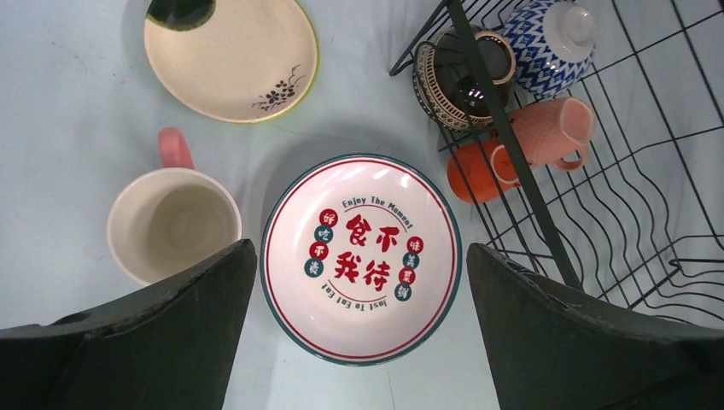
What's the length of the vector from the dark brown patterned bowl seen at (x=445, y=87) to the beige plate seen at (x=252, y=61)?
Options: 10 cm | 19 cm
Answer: 19 cm
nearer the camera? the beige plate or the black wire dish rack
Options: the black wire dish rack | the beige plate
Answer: the beige plate
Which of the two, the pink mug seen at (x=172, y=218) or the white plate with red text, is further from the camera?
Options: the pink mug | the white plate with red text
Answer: the white plate with red text
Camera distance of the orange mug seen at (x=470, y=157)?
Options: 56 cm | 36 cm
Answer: 36 cm
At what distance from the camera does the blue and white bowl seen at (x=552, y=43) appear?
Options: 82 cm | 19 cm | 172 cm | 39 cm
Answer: 39 cm
